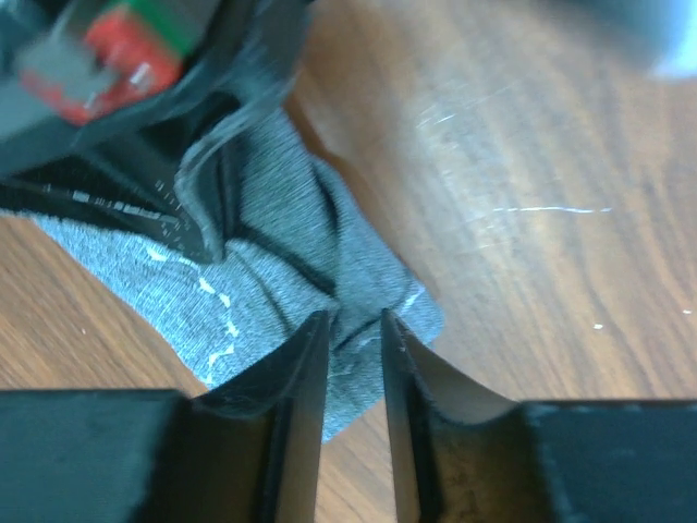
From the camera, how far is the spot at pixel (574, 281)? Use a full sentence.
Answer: The spot at pixel (574, 281) is at a depth of 18.0 cm.
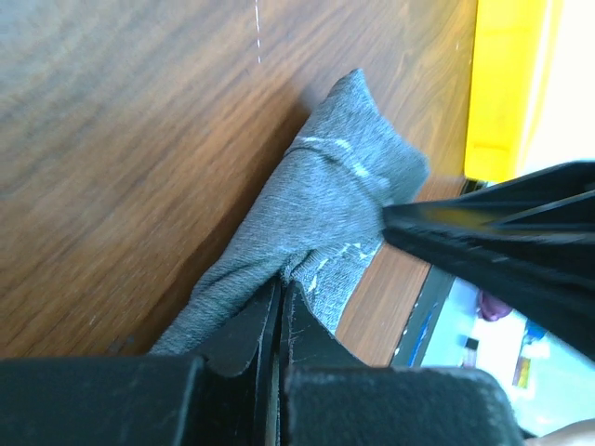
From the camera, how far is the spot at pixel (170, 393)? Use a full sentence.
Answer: The spot at pixel (170, 393) is at a depth of 3.2 cm.
